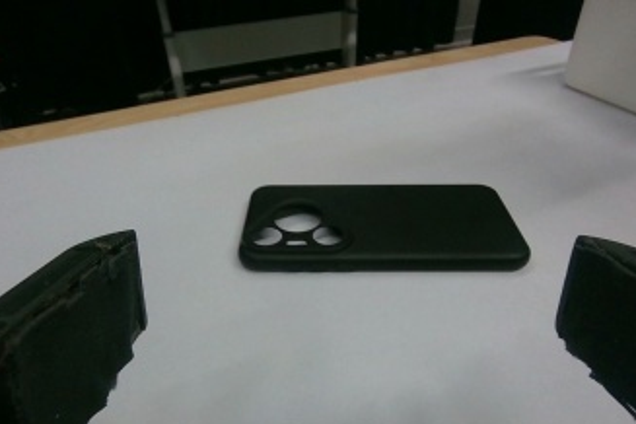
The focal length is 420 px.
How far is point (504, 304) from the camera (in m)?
0.217
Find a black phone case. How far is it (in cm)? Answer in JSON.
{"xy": [378, 228], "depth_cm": 24.9}
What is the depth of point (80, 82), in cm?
163.4
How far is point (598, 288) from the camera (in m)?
0.082
